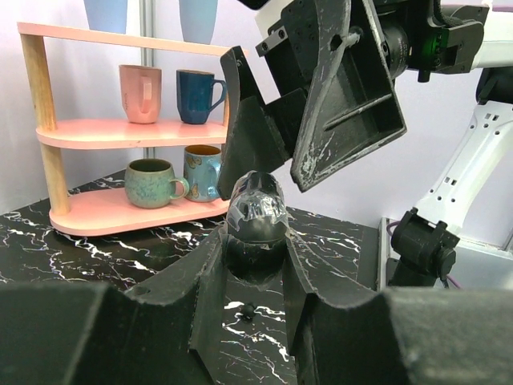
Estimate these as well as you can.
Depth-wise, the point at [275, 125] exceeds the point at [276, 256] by 0.142m.
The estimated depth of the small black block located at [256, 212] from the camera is 0.112m.
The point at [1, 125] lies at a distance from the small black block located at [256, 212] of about 0.704m.
